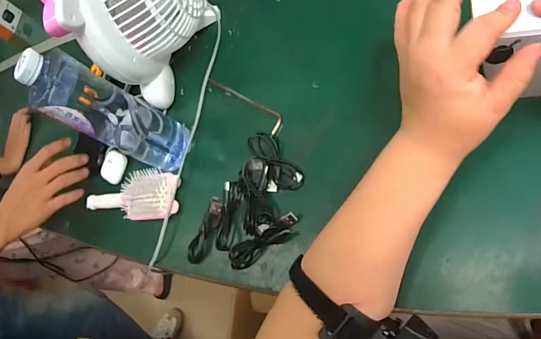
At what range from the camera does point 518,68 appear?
0.22m

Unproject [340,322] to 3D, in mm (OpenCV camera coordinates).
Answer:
(46, 112, 287)

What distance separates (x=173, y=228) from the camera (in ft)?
1.63

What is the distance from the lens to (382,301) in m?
0.30

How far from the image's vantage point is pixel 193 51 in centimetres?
56.1

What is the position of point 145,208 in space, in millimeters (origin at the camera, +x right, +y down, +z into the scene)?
(-156, 49, 500)

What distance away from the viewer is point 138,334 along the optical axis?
123.4 cm

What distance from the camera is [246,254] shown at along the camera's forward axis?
0.42 meters

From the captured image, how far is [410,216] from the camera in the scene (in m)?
0.29

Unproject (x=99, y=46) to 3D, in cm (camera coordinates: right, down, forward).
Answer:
(-18.9, -12.2, 40.7)

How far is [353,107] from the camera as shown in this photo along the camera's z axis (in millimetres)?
402

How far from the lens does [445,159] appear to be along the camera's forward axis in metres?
0.27
